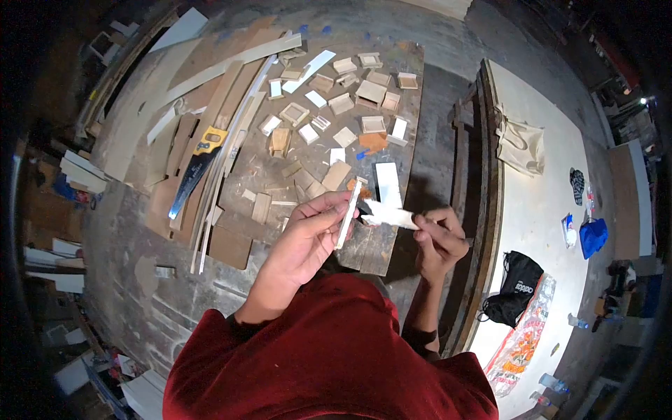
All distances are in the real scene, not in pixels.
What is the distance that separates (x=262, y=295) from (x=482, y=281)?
2.852 feet

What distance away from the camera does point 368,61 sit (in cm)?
81.5

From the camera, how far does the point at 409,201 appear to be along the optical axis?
1.43 metres

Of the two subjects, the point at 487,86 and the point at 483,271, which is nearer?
the point at 483,271

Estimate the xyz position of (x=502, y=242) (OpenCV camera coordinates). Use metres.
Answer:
(0.684, 0.142, 0.720)

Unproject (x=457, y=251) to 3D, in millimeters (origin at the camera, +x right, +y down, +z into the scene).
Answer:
(155, 56, 253)

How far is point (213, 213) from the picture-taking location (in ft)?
2.30

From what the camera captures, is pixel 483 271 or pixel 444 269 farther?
pixel 483 271

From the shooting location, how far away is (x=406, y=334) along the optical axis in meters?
0.39

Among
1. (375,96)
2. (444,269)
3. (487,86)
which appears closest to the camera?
(444,269)

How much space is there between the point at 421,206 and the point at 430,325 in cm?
117.0

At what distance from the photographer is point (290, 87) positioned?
78.5 centimetres

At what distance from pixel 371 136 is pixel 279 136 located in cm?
33.5

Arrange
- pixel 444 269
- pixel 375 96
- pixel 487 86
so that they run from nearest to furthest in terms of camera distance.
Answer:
pixel 444 269 < pixel 375 96 < pixel 487 86

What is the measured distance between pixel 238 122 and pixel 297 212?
0.67 metres

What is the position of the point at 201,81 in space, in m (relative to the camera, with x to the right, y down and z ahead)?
(-0.642, -0.592, 0.719)

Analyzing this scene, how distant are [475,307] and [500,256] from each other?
0.24 metres

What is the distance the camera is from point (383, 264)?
27.95 inches

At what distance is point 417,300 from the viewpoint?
0.35m

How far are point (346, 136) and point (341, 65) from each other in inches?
14.42

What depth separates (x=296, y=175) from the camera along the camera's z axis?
744 mm

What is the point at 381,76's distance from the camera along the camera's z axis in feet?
2.62
